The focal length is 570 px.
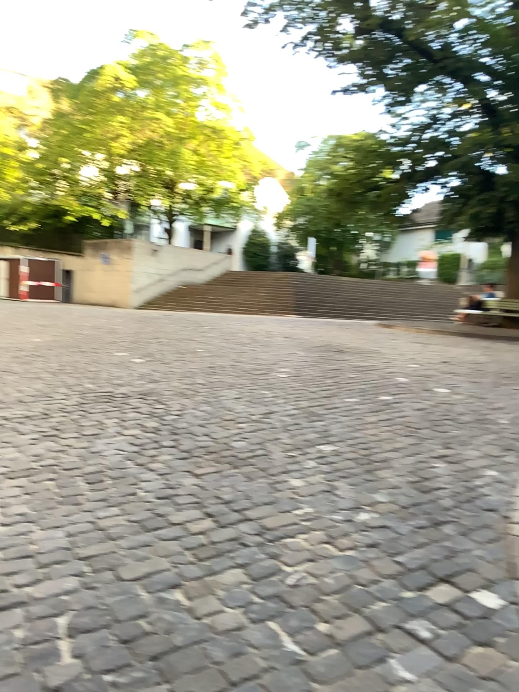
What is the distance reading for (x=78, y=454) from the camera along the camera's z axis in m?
3.98

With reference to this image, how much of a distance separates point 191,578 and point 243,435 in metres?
2.13

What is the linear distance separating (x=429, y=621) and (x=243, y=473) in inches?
67.1

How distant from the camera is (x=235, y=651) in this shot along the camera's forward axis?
6.80 feet

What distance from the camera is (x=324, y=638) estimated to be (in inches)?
86.3

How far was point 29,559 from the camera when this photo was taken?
2.58m

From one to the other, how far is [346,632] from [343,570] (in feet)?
1.52

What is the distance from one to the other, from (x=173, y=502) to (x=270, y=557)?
0.77 metres

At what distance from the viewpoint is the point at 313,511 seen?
10.9ft

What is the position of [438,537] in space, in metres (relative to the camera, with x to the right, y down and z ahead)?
(0.96, 1.07, 3.07)

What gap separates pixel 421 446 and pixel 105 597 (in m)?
2.92

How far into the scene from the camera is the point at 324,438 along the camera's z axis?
15.3ft

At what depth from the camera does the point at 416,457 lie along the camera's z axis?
14.0ft

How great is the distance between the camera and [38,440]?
13.8 ft

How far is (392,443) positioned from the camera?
457cm

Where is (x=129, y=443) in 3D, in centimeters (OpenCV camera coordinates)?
(-96, 78, 428)

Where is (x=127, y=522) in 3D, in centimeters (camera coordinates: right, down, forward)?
(-69, 96, 302)

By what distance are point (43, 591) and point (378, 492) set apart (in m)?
2.08
